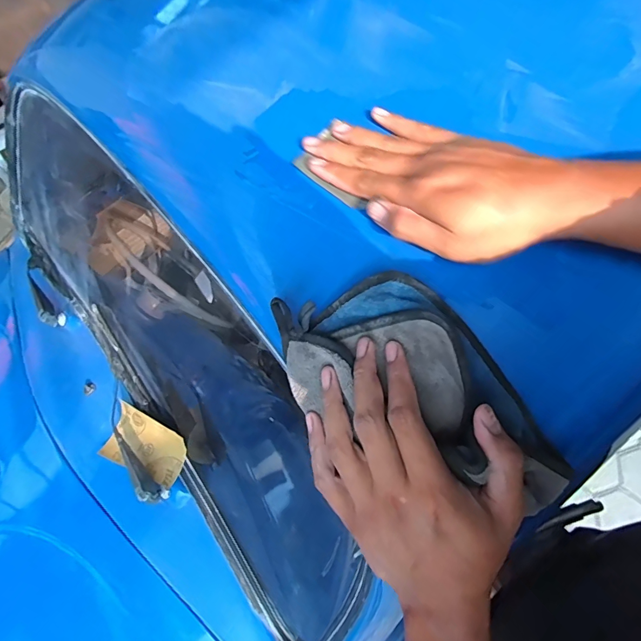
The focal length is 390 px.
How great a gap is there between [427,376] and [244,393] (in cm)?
77.9

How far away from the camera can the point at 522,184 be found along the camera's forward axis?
287mm

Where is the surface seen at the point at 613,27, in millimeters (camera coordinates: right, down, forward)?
(306, -306, 410)

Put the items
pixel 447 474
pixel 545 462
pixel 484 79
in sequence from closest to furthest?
pixel 447 474 → pixel 545 462 → pixel 484 79

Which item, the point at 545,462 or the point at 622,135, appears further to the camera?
the point at 622,135

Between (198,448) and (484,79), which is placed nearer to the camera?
(484,79)

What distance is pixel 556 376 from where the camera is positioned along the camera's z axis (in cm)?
33.3

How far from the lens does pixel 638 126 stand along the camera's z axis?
1.206 ft

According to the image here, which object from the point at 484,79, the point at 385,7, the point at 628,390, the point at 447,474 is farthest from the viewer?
the point at 385,7

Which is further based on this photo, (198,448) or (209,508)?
(198,448)

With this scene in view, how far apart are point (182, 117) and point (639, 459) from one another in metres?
1.869

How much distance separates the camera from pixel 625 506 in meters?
1.401

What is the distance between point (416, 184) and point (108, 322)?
0.604 metres

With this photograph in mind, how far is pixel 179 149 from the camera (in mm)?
431

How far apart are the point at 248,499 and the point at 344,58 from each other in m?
0.700

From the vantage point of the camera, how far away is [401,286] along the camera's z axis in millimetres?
324

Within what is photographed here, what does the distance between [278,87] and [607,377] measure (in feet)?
1.398

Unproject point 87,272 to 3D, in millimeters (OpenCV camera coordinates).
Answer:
(-471, -98, 793)

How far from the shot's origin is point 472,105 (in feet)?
1.243

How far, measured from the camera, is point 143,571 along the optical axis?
0.629 m

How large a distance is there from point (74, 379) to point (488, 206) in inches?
31.60

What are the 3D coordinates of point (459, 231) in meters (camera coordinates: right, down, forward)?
(0.105, -0.067, 0.295)

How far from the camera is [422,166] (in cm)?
31.8
